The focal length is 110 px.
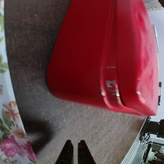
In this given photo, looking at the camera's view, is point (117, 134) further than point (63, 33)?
Yes

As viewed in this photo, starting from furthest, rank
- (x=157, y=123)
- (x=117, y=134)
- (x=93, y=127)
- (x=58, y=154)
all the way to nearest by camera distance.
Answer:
1. (x=157, y=123)
2. (x=117, y=134)
3. (x=93, y=127)
4. (x=58, y=154)

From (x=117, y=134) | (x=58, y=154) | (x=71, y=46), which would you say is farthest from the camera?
(x=117, y=134)

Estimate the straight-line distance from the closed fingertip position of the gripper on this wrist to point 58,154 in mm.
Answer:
29

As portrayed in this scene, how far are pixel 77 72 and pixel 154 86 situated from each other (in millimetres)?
66

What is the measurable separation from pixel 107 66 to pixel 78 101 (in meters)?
0.032

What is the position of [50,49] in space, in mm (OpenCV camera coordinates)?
(-27, -28, 93)

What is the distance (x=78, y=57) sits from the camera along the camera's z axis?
6.8cm

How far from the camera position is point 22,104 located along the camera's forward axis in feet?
0.250

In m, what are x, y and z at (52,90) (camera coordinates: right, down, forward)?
(-0.024, 0.007, 0.089)

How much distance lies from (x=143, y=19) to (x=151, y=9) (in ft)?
1.464

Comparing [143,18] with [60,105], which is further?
[60,105]

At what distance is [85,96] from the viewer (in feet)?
0.221

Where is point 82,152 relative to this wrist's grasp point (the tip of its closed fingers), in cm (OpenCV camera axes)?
(0.5, -0.6, -2.1)

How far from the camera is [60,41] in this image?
89 millimetres

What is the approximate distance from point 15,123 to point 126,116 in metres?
0.244

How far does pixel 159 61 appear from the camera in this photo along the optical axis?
560 mm

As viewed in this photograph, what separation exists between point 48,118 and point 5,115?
1.62 inches

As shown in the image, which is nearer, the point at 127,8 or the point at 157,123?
the point at 127,8

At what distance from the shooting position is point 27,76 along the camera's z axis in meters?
0.079

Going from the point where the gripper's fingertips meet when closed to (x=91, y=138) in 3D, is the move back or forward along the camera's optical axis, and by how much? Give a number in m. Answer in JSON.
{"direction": "forward", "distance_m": 0.052}

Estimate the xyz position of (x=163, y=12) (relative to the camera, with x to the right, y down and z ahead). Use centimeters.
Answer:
(47.4, -40.1, 47.1)

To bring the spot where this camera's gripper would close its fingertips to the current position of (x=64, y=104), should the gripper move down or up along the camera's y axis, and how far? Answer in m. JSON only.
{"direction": "up", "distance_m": 0.034}

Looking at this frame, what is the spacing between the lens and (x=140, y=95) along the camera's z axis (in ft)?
0.167

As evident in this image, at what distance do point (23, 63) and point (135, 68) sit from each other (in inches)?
2.89

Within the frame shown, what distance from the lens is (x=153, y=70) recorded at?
0.077 metres

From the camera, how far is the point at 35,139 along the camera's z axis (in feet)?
0.273
